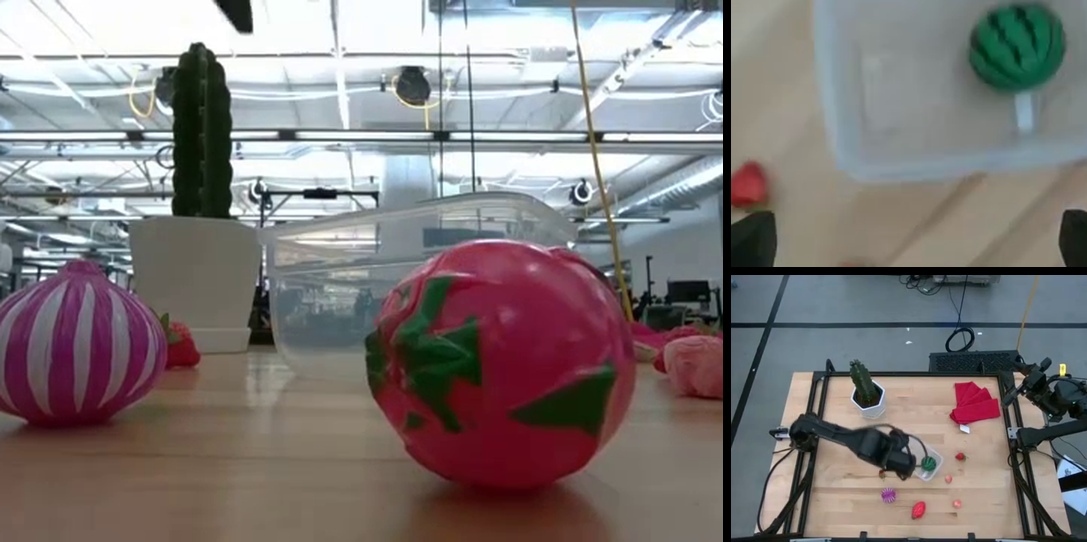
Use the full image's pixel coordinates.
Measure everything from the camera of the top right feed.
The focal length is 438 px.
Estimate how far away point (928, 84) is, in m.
0.325
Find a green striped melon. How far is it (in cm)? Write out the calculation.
Pixel: (1018, 43)
Opposite edges: (970, 47), (1064, 47)
Span in pixels = 1064 - 970 = 94 px
Real span ≈ 5.8 cm
Depth = focal length × real span / span in pixels = 438 × 5.8 / 94 = 27.0 cm
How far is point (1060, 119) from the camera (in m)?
0.325
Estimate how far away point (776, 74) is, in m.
0.325
